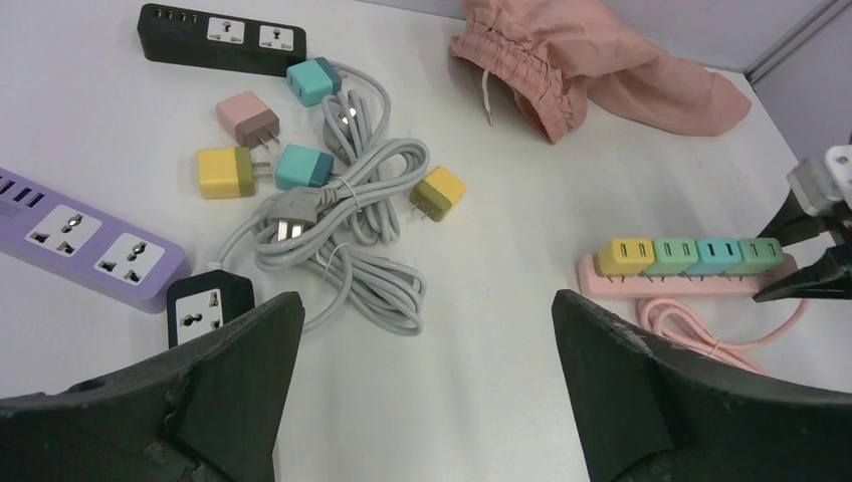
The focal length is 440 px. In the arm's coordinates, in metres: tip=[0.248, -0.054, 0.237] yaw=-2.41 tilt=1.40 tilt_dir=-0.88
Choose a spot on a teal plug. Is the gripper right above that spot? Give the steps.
Teal plug: pixel (314, 80)
Where the gripper would land: (350, 404)
Error right in the picture ≈ -0.069 m
Error up in the picture ≈ 0.316 m
Picture right, in the arm's axes = (cos(yaw), sin(yaw)) = (cos(-2.41), sin(-2.41)) = (-0.744, -0.668)
Picture up, in the arm's axes = (-sin(yaw), cos(yaw)) = (0.668, -0.744)
Move = error right × picture right + error up × picture up = -0.069 × (-0.744, -0.668) + 0.316 × (0.668, -0.744) = (0.262, -0.189) m
New position = tip + move = (0.248, -0.054) + (0.262, -0.189) = (0.510, -0.243) m
Length of the move = √(0.262² + (-0.189)²) = 0.323 m
Lined up (within 0.02 m)? 0.323 ≥ 0.02, so no
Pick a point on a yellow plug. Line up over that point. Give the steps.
Yellow plug: pixel (439, 191)
Where the gripper would land: (350, 404)
Error right in the picture ≈ 0.068 m
Error up in the picture ≈ 0.201 m
Picture right, in the arm's axes = (cos(yaw), sin(yaw)) = (cos(-2.41), sin(-2.41)) = (-0.744, -0.668)
Picture up, in the arm's axes = (-sin(yaw), cos(yaw)) = (0.668, -0.744)
Move = error right × picture right + error up × picture up = 0.068 × (-0.744, -0.668) + 0.201 × (0.668, -0.744) = (0.084, -0.195) m
New position = tip + move = (0.248, -0.054) + (0.084, -0.195) = (0.332, -0.249) m
Length of the move = √(0.084² + (-0.195)²) = 0.212 m
Lined up to begin with (within 0.02 m)? 0.212 ≥ 0.02, so no
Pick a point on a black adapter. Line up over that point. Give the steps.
Black adapter: pixel (199, 39)
Where the gripper would land: (350, 404)
Error right in the picture ≈ -0.183 m
Error up in the picture ≈ 0.330 m
Picture right, in the arm's axes = (cos(yaw), sin(yaw)) = (cos(-2.41), sin(-2.41)) = (-0.744, -0.668)
Picture up, in the arm's axes = (-sin(yaw), cos(yaw)) = (0.668, -0.744)
Move = error right × picture right + error up × picture up = -0.183 × (-0.744, -0.668) + 0.330 × (0.668, -0.744) = (0.357, -0.123) m
New position = tip + move = (0.248, -0.054) + (0.357, -0.123) = (0.605, -0.177) m
Length of the move = √(0.357² + (-0.123)²) = 0.378 m
Lined up to begin with (within 0.02 m)? 0.378 ≥ 0.02, so no
